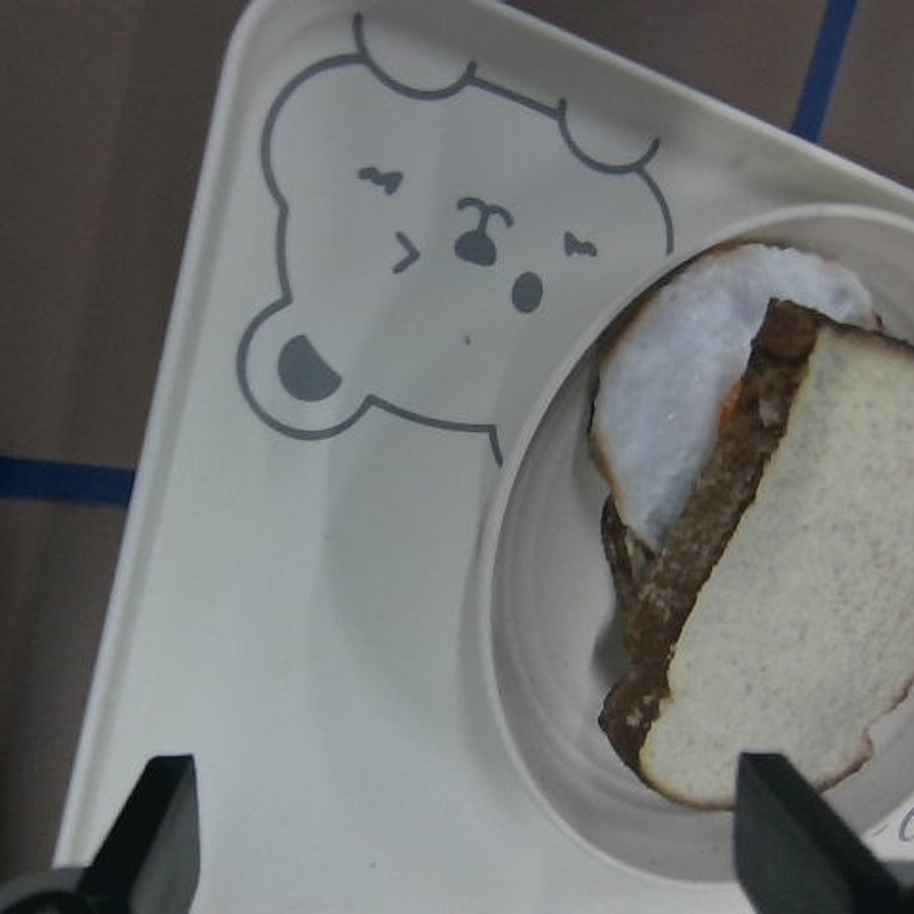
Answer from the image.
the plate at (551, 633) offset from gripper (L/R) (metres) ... right 0.034
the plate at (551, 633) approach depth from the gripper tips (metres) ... 0.097
